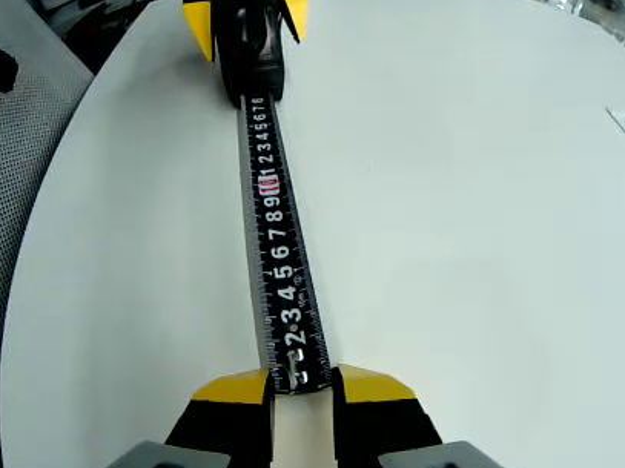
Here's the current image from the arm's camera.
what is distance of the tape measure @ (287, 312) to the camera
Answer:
about 12.8 centimetres
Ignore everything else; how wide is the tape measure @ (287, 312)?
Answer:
about 2.5 centimetres
